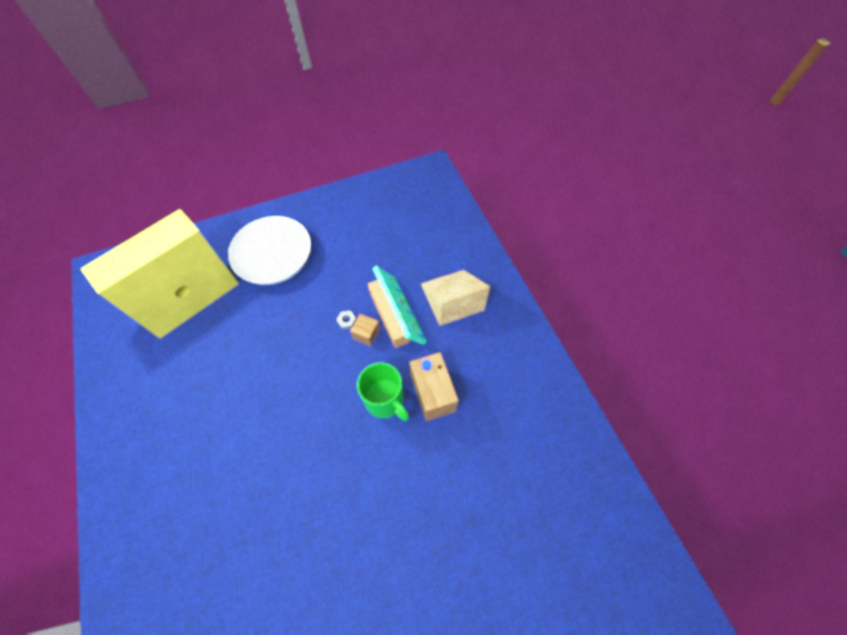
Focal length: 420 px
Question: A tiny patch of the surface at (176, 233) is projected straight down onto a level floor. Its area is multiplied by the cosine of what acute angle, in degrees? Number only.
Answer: 1

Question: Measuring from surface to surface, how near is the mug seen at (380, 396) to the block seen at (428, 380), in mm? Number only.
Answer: 26

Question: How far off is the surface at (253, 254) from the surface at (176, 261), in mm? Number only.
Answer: 199

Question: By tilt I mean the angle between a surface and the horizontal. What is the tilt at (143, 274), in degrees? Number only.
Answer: 89

